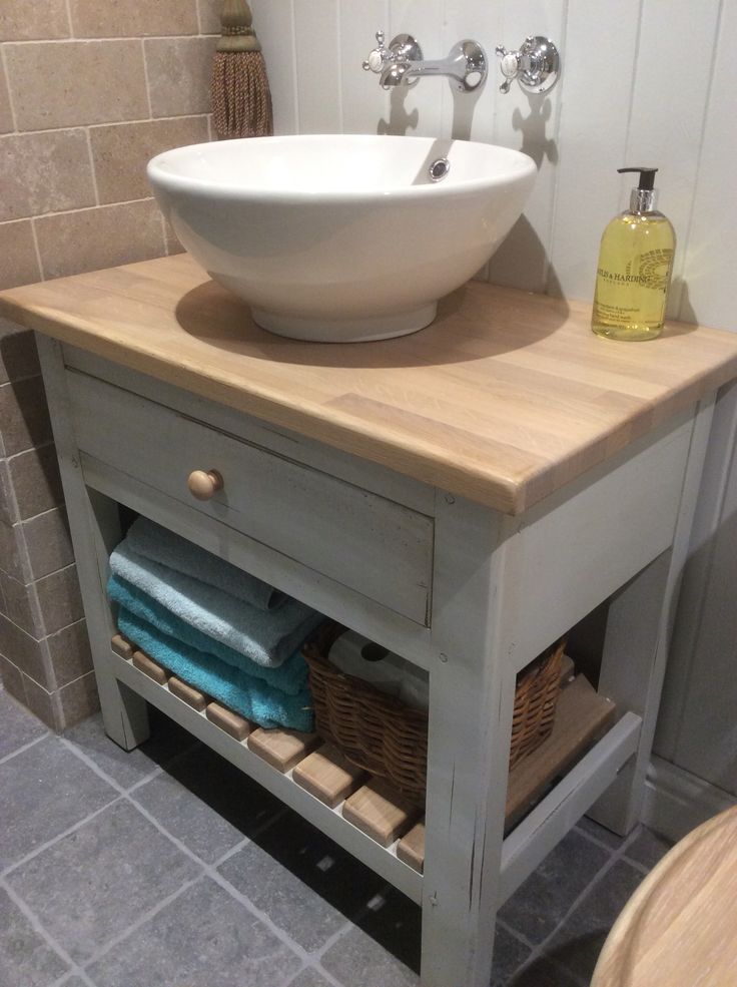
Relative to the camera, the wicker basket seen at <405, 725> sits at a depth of 1.53 m.
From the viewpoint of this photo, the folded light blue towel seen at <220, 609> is 1.67 m away.
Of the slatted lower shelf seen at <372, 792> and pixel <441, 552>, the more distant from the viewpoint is the slatted lower shelf seen at <372, 792>.
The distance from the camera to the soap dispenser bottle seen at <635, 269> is 1.48 m.
